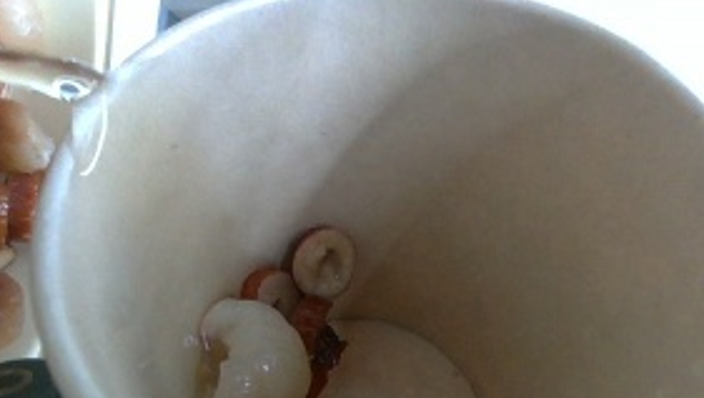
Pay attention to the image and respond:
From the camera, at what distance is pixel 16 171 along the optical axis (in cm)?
10.9

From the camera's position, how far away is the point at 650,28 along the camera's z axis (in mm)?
1389

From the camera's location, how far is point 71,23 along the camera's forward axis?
12.5 centimetres

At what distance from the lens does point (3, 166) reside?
10.8 cm

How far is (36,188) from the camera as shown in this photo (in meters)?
0.111

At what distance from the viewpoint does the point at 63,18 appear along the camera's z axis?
0.407 feet

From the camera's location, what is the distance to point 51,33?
0.124 metres

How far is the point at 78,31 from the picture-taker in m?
0.126
